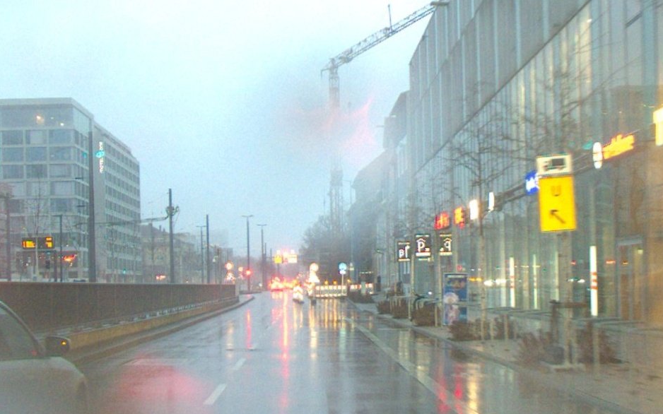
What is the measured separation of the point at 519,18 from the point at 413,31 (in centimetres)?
183

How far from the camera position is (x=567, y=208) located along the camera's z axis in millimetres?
19623

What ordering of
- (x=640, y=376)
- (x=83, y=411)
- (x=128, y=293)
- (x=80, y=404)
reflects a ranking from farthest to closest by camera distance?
(x=128, y=293), (x=640, y=376), (x=83, y=411), (x=80, y=404)

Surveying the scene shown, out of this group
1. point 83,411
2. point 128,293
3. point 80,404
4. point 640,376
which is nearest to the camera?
point 80,404

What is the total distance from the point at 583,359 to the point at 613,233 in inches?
82.9

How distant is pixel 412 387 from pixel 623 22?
22.5 feet

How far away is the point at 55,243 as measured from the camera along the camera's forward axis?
60255 mm

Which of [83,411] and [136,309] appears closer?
[83,411]

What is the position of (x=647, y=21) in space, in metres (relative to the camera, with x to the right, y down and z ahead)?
(5.25, -2.94, 19.31)

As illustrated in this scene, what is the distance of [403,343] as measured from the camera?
774 inches

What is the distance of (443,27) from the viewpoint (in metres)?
19.6

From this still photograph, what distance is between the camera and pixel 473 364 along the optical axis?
64.4 ft

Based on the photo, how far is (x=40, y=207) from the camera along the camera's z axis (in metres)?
51.3

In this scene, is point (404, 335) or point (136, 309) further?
point (136, 309)

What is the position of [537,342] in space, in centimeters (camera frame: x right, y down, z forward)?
(392, 246, 2165)

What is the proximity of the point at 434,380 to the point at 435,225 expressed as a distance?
2.56 m

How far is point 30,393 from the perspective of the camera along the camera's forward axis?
7.31m

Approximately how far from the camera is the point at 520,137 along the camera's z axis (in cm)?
1973

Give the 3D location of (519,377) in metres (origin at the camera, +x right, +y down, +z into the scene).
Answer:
(3.22, 2.79, 19.50)

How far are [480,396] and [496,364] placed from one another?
0.59 metres

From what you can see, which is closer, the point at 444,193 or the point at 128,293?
the point at 444,193

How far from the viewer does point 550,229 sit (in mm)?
19621

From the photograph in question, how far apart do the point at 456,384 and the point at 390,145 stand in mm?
4107
